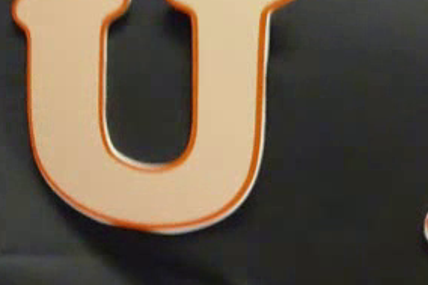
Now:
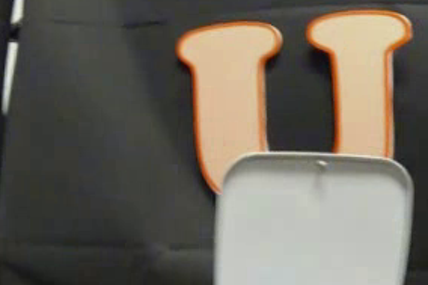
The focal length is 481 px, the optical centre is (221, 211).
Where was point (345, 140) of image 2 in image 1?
[203, 124]
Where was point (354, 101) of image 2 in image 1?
[217, 74]
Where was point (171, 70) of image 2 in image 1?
[6, 36]
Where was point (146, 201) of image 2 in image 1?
out of view
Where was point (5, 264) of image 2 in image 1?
out of view
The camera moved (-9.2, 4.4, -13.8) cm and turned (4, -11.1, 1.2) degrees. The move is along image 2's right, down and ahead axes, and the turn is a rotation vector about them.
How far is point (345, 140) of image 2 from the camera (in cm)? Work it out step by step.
Same point in image 1: (203, 124)
Lens distortion: too large to triangulate
Depth ≈ 62.3 cm
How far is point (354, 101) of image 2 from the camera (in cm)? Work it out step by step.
Same point in image 1: (217, 74)
Lens distortion: too large to triangulate
Depth ≈ 61.0 cm
